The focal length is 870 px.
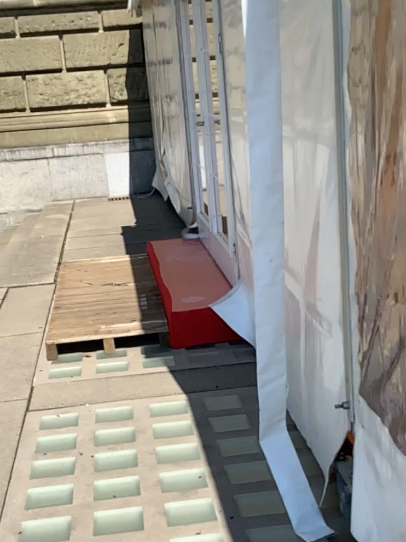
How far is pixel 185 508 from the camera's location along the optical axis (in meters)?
3.21

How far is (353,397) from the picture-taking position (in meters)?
2.88

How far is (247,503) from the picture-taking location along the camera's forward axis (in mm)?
3176

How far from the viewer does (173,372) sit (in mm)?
4769

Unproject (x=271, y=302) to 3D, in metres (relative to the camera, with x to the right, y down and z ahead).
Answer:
(0.24, 0.11, 2.98)

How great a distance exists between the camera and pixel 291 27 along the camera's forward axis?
10.2 feet

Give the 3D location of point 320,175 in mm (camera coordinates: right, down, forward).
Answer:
(383, -310, 2849)

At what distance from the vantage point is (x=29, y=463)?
12.2ft

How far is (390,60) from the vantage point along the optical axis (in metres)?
2.57

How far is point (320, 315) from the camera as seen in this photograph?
2.92 m

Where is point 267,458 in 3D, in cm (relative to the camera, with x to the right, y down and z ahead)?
(23, 67, 308)

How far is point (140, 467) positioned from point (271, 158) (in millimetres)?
1460

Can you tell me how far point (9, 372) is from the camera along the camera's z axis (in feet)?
16.3
